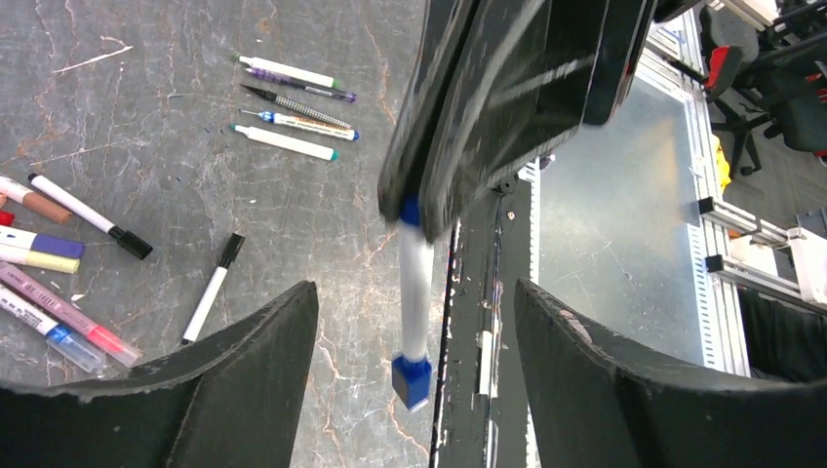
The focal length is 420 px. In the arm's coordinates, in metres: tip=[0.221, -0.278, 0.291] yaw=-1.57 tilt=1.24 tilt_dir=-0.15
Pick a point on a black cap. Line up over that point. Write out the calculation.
Black cap: at (136, 246)
Going straight down, the gripper lands at: (295, 345)
Error right in the image ≈ -0.139 m
Error up in the image ≈ 0.075 m
Image right, in the arm's axes = (cos(yaw), sin(yaw)) = (cos(-1.57), sin(-1.57)) = (0.001, -1.000)
Image up, in the arm's axes = (-sin(yaw), cos(yaw)) = (1.000, 0.001)
Move = error right × image right + error up × image up = -0.139 × (0.001, -1.000) + 0.075 × (1.000, 0.001) = (0.075, 0.139) m
Goal = tip + move = (0.221, -0.278) + (0.075, 0.139) = (0.296, -0.139) m
Length of the move = √(0.075² + 0.139²) = 0.158 m
Lined up before moving (within 0.02 m)? 0.158 ≥ 0.02, so no
